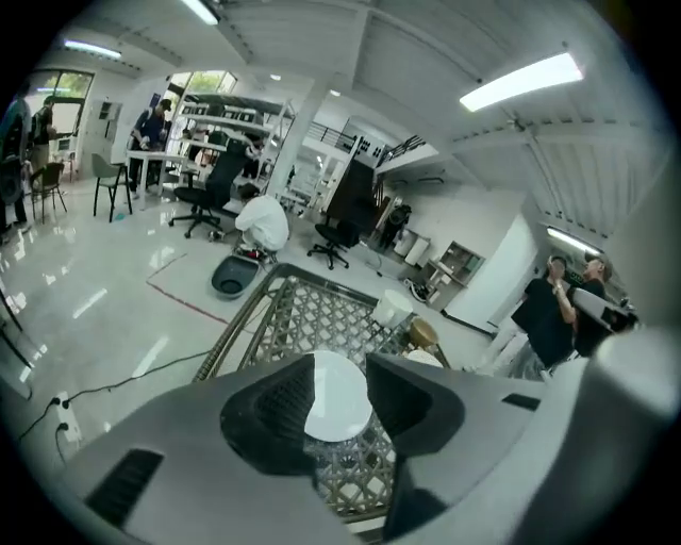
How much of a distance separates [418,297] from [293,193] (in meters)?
3.105

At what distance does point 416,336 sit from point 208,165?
337.0 cm

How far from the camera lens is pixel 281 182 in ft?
7.731

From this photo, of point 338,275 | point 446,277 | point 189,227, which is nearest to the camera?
point 189,227

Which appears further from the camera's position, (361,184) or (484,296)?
(361,184)

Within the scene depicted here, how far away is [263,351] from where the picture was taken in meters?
0.265

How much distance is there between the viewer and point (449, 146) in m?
2.086

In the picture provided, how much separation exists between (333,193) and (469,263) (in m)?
3.746

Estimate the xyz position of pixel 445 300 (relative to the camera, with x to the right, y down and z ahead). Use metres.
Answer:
(2.027, 0.478, 2.678)

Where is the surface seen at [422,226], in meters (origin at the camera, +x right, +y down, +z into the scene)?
(2.483, -1.432, 4.247)

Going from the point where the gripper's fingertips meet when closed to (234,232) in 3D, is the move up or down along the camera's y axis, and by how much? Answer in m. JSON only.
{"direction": "up", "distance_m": 0.620}

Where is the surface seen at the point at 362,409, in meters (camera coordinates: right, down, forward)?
(0.044, 0.239, 0.236)

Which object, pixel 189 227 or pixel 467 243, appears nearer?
pixel 189 227

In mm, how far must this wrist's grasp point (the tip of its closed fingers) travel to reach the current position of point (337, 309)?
366

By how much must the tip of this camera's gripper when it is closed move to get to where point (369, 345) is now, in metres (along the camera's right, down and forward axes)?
(0.077, 0.131, 0.290)

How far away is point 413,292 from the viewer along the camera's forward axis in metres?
2.877

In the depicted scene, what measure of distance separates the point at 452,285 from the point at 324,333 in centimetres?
300.9

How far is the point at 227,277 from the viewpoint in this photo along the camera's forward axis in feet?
3.843

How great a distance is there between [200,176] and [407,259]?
15.017ft

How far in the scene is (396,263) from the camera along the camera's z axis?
3282 mm

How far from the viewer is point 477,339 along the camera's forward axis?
2.627 meters

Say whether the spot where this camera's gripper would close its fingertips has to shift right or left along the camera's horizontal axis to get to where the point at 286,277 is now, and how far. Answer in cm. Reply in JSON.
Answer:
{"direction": "left", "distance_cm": 17.0}

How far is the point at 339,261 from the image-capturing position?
8.734ft

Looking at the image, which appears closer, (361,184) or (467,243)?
(467,243)

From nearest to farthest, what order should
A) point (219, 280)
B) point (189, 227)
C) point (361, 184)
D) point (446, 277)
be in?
point (219, 280) → point (189, 227) → point (446, 277) → point (361, 184)

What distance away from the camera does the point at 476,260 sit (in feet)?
7.645

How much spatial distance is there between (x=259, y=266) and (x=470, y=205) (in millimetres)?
4177
